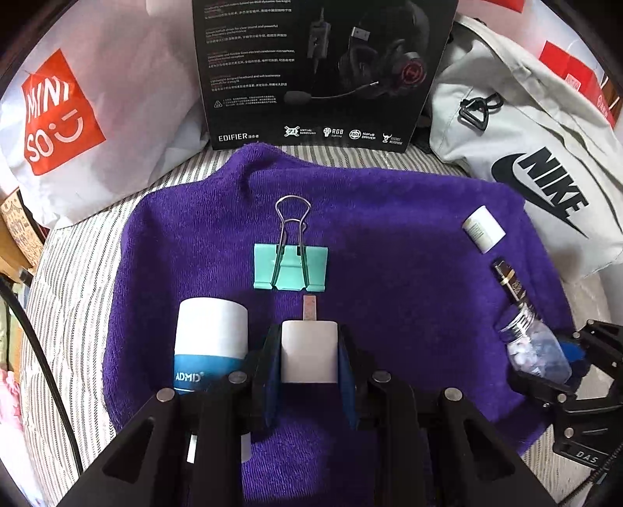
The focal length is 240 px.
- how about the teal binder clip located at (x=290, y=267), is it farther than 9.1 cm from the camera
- Yes.
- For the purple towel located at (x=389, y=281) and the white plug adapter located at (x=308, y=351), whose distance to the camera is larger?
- The purple towel.
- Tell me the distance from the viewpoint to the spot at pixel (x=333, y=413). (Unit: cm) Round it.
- Around 11 cm.
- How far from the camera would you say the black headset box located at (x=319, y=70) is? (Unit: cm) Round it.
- Around 15 cm.
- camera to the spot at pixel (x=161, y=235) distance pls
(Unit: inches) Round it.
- Around 5 in.
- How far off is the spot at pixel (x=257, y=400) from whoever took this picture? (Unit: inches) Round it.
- Around 3 in.
